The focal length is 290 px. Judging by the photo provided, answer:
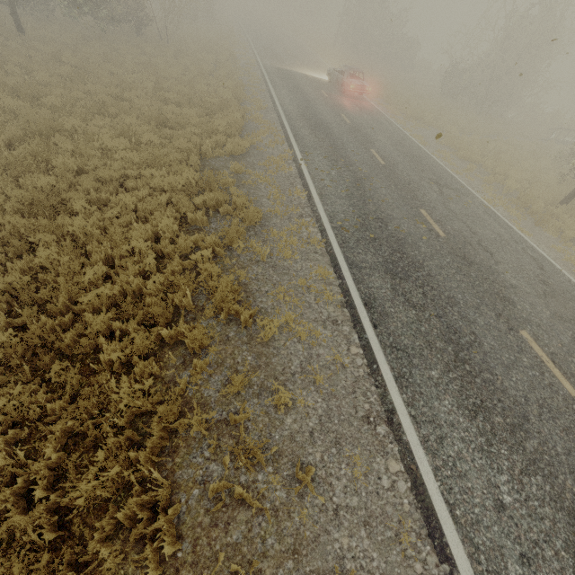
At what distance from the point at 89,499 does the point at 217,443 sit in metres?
1.54

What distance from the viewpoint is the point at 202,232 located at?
7172 millimetres

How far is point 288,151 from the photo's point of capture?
1184cm

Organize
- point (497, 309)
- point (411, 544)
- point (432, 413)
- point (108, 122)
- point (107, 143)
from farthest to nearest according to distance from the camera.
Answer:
point (108, 122), point (107, 143), point (497, 309), point (432, 413), point (411, 544)

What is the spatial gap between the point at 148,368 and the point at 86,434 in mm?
1152

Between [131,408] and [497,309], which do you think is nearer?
[131,408]

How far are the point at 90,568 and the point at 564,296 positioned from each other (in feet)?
36.2

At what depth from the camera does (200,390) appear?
4.67 m

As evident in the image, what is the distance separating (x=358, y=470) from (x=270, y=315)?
305 centimetres

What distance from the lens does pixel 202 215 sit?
25.0ft

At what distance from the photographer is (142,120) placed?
11.3m

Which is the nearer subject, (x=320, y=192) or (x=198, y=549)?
(x=198, y=549)

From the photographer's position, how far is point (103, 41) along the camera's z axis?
18375mm

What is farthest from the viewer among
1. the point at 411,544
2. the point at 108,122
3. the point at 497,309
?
the point at 108,122

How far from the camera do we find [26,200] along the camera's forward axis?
6.79 metres

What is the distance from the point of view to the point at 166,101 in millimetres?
13688

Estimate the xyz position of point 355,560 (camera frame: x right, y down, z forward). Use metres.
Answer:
(0.84, 3.36, 3.54)

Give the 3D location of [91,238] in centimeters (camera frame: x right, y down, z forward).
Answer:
(-433, -108, 635)

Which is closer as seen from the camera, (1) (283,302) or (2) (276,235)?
(1) (283,302)

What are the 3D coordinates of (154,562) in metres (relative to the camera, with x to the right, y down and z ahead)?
(-1.49, 3.08, 3.21)

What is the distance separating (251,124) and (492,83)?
23.1 meters

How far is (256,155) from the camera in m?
11.2
